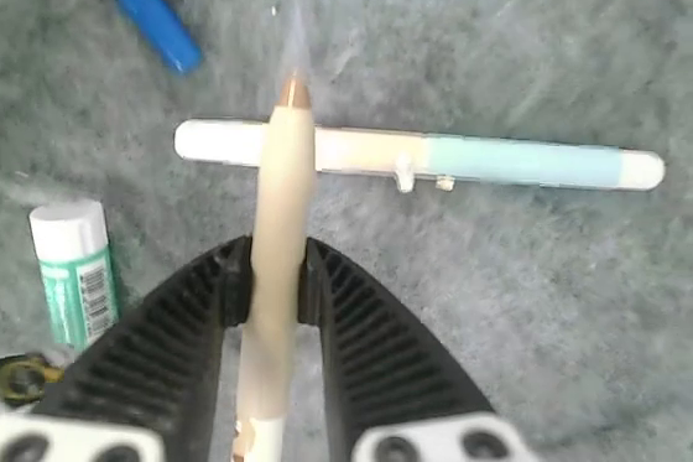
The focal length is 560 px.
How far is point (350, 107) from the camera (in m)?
0.165
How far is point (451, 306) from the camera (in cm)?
18.6
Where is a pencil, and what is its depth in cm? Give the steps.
Position in the image: (286, 170)
Edge pixels: (252, 267), (298, 272)
Apparent span = sqrt((298 - 252)^2 + (272 - 267)^2) = 46 px
True span: about 1.0 cm
Depth = focal length * true span / apparent span = 560 * 1.0 / 46 = 12.2 cm
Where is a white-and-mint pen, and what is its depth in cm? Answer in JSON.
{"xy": [405, 155], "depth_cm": 15.6}
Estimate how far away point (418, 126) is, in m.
0.167
